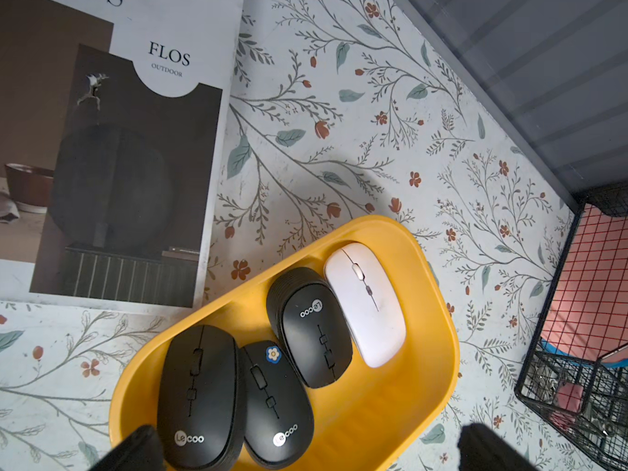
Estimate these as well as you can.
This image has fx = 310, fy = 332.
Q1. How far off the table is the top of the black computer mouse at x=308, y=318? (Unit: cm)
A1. 3.6

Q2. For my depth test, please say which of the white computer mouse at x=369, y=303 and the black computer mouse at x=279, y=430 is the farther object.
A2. white computer mouse

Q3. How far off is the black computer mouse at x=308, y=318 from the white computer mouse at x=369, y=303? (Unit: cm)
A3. 6.6

